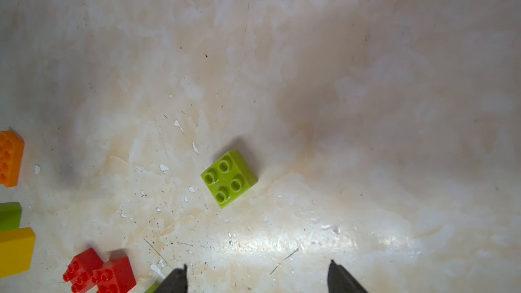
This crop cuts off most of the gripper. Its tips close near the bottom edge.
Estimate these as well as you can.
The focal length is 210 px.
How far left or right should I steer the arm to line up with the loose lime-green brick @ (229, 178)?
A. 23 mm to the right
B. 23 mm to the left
B.
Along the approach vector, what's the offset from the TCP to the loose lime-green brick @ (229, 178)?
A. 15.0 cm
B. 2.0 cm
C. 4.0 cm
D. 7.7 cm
D.
